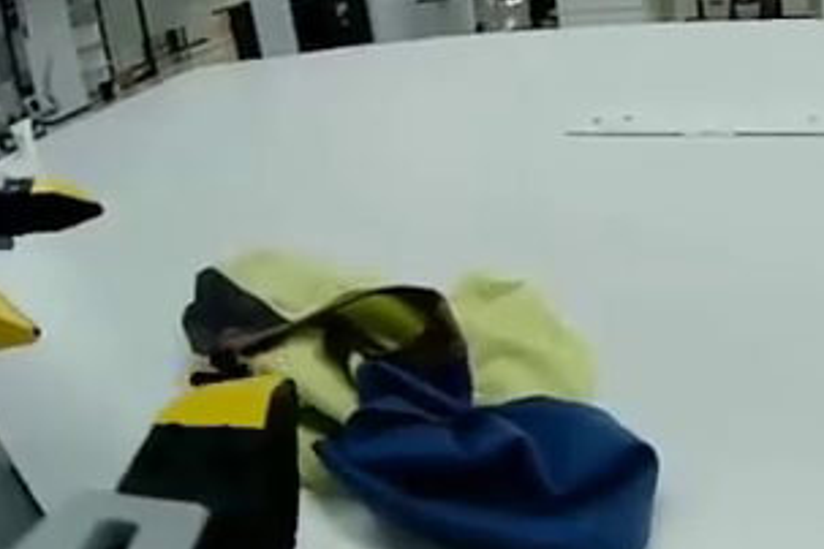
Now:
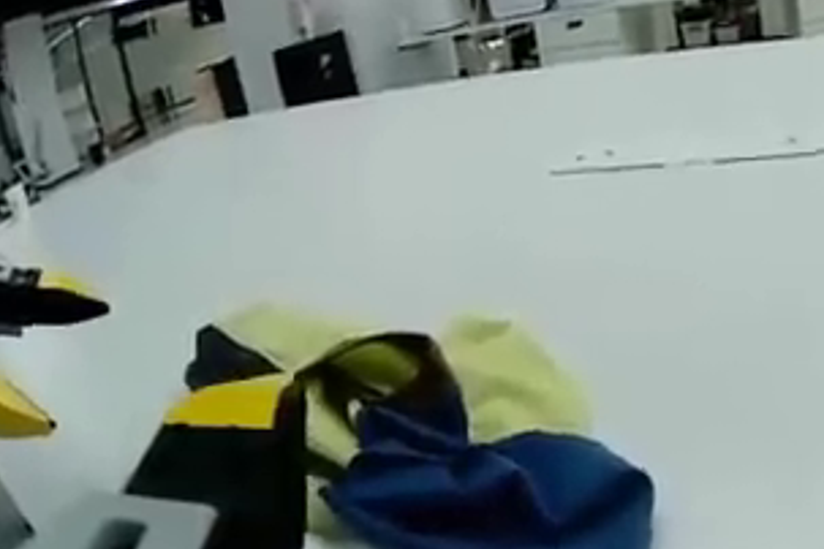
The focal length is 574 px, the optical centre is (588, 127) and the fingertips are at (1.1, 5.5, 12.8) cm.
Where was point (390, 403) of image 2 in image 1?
[393, 358]
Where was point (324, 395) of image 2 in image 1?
[325, 347]
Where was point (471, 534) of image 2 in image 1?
[472, 500]
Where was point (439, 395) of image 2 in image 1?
[445, 354]
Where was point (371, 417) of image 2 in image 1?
[373, 371]
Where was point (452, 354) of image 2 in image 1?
[461, 312]
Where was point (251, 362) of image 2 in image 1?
[253, 310]
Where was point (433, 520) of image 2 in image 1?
[433, 484]
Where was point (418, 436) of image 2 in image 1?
[421, 395]
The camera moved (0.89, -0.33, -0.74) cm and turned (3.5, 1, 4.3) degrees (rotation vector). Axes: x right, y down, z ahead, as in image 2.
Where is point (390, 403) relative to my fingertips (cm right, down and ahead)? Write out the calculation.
In image 1: (393, 358)
Lens distortion: too large to triangulate
Depth by eye ~ 23.1 cm
Right of the camera ~ -9.1 cm
Down from the camera ~ 12.7 cm
From the fingertips = (right, down, depth) - fingertips = (-9.1, 12.7, 23.1) - (1.1, 5.5, 12.8) = (-10.2, 7.2, 10.3) cm
Between the fingers? no
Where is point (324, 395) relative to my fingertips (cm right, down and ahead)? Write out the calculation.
In image 1: (325, 347)
Lens distortion: too large to triangulate
Depth by eye ~ 23.7 cm
Right of the camera ~ -12.8 cm
Down from the camera ~ 13.1 cm
From the fingertips = (right, down, depth) - fingertips = (-12.8, 13.1, 23.7) - (1.1, 5.5, 12.8) = (-13.9, 7.6, 10.9) cm
Between the fingers? no
